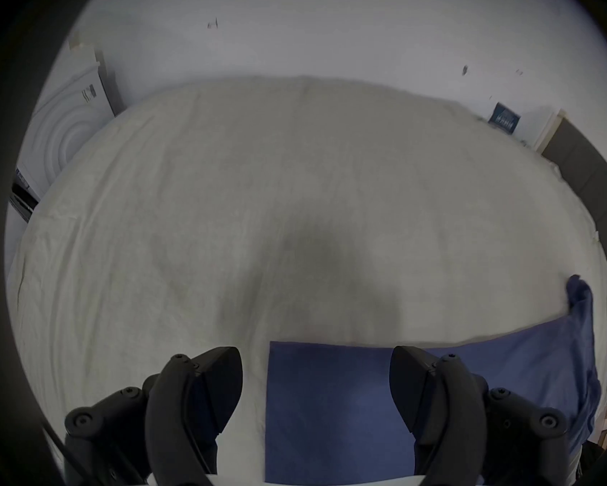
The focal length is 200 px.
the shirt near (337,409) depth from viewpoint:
11 cm
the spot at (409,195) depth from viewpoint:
21 cm
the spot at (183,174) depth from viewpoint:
23 cm
